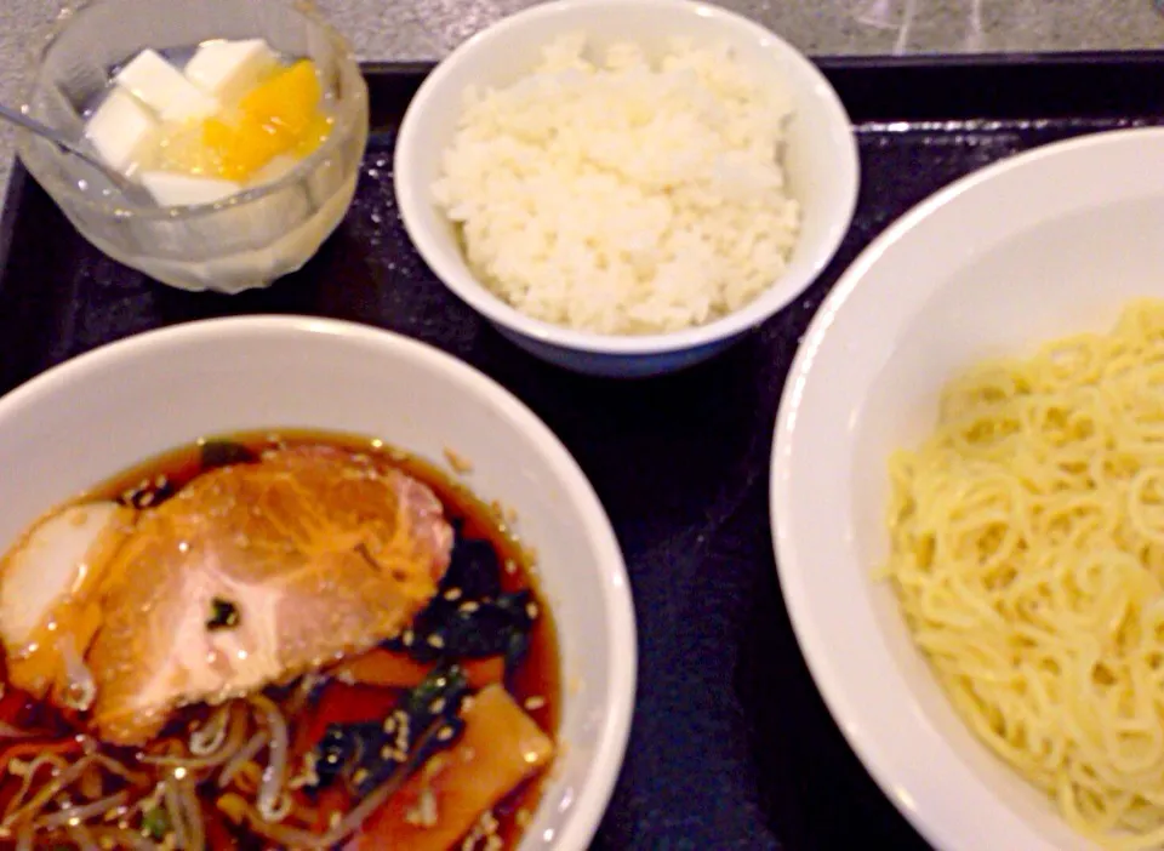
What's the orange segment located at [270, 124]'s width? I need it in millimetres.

21 mm

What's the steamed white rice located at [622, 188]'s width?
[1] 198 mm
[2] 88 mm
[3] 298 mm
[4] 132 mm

[2] 88 mm

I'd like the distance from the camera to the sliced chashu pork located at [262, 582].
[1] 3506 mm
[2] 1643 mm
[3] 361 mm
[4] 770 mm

[3] 361 mm

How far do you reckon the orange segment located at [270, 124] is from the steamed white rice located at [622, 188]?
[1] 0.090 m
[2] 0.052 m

[1] 0.090 m

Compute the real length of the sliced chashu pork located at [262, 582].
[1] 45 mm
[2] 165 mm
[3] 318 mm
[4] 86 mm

[4] 86 mm

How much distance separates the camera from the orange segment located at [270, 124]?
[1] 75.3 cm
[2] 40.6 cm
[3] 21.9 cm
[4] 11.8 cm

[2] 40.6 cm

